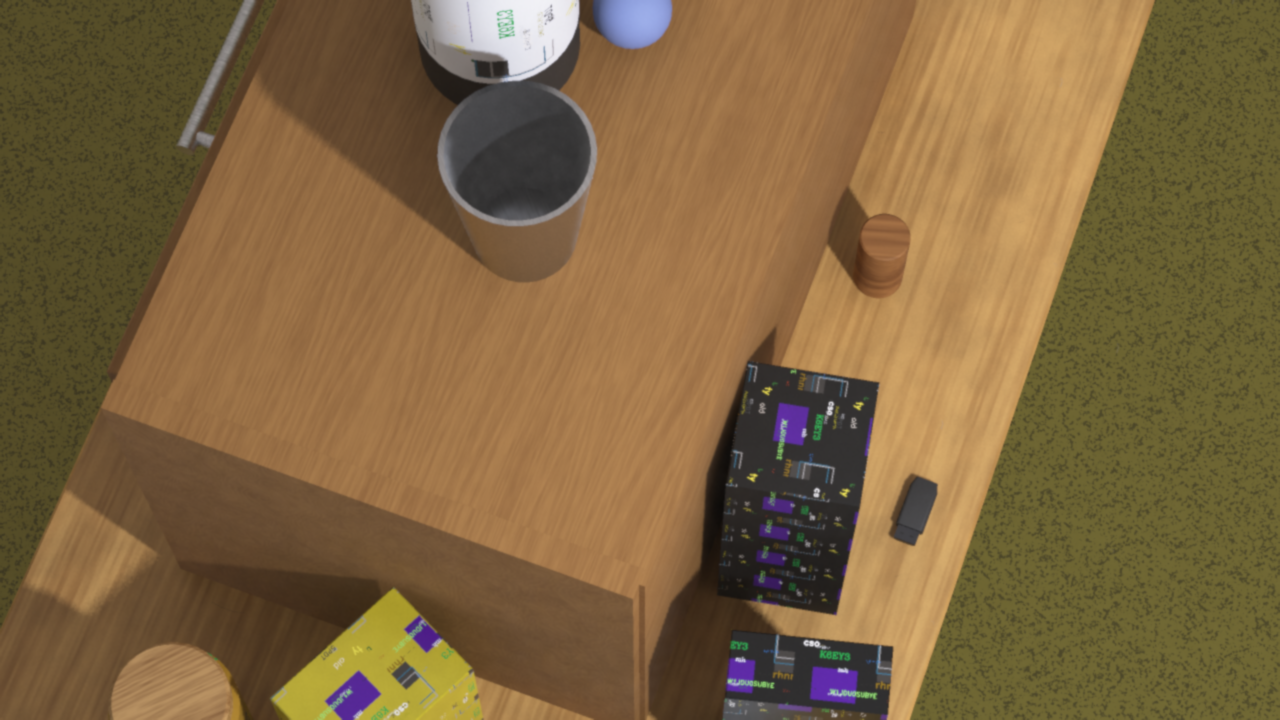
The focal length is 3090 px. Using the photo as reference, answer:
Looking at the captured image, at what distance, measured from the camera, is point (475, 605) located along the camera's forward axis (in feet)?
5.592

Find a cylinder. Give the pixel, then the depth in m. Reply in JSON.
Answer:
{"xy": [881, 255], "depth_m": 1.889}

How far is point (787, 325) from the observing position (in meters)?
1.879

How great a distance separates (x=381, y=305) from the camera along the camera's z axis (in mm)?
1629

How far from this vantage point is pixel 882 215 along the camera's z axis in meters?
1.898

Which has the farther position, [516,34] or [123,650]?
[123,650]

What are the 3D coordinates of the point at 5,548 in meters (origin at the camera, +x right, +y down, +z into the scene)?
(-0.591, 0.176, 2.877)

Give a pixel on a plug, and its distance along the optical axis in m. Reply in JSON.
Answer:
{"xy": [915, 510], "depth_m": 1.891}

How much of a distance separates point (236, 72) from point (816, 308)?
1.238 metres

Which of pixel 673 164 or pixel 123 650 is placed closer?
pixel 673 164

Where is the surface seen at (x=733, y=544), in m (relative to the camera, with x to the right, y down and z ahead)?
(0.054, 0.106, 1.776)

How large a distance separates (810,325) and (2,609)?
117.7 centimetres

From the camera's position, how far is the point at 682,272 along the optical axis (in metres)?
1.636

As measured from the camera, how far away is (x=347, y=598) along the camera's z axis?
1.800 meters

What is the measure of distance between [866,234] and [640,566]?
38.9cm

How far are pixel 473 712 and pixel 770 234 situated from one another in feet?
1.129

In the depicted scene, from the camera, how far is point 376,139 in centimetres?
166.3

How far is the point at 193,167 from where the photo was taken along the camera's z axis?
301.1 centimetres

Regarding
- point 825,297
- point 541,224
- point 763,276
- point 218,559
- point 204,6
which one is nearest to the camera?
point 541,224
